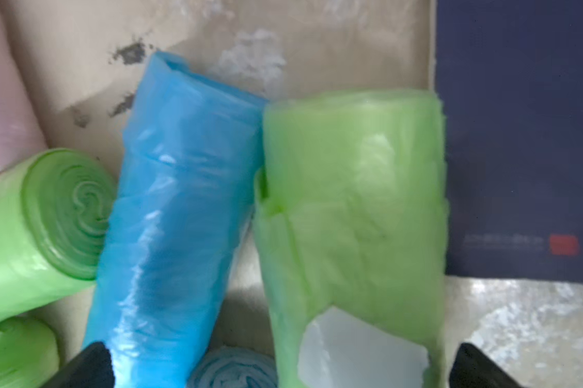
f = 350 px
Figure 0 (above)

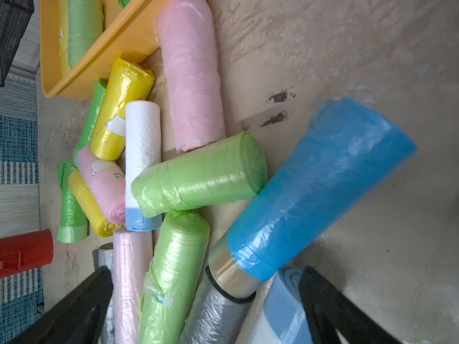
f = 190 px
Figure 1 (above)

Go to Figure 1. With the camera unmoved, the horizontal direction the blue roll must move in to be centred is left.
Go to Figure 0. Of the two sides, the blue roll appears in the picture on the left.
